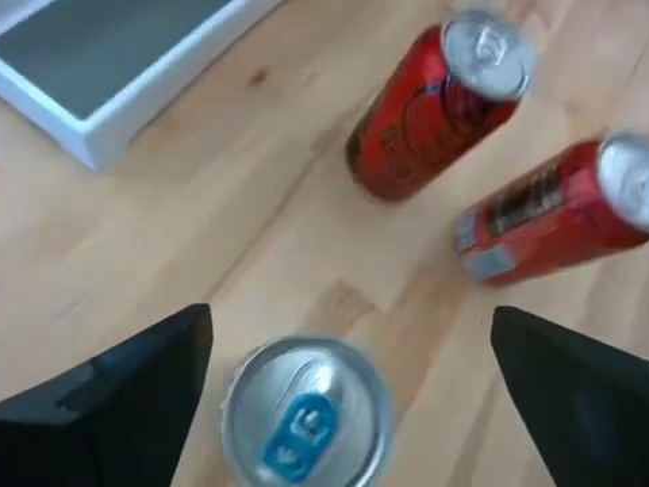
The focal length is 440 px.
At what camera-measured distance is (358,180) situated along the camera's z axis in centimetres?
30.9

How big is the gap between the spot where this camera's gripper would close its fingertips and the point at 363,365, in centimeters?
3.6

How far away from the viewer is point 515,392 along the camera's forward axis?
98mm

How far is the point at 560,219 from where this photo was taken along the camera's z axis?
237 mm

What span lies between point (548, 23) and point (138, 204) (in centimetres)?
43.1

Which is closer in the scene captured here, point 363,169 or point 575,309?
point 363,169

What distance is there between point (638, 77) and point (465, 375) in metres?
0.389

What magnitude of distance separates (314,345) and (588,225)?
6.74 inches

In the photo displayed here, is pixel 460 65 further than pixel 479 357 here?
No

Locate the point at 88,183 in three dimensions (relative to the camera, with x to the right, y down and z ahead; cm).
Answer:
(-14.1, -3.6, 25.6)

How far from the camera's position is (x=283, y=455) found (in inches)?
4.72

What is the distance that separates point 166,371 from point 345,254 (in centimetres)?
22.1

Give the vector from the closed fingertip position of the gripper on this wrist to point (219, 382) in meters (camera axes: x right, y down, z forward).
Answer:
(-0.067, 0.059, 0.137)

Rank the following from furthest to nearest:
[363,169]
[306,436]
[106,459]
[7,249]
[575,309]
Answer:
[575,309]
[363,169]
[7,249]
[306,436]
[106,459]

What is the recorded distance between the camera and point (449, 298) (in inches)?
12.24

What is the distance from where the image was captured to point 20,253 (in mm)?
234

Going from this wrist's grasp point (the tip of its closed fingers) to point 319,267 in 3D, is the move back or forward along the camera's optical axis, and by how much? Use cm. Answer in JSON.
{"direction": "forward", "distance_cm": 17.8}

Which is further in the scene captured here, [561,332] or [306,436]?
[306,436]

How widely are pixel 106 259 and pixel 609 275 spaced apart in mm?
381

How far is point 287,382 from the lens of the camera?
12.8 centimetres

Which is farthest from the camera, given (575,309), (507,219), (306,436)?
(575,309)

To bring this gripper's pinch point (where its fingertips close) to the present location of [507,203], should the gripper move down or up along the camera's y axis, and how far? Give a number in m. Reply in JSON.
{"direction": "up", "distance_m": 0.045}

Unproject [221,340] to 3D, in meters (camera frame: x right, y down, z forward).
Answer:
(-0.061, 0.056, 0.254)

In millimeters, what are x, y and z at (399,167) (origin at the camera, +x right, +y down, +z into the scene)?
(46, -46, 269)

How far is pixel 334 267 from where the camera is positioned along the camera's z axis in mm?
290

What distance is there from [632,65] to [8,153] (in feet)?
1.867

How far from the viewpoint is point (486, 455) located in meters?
0.284
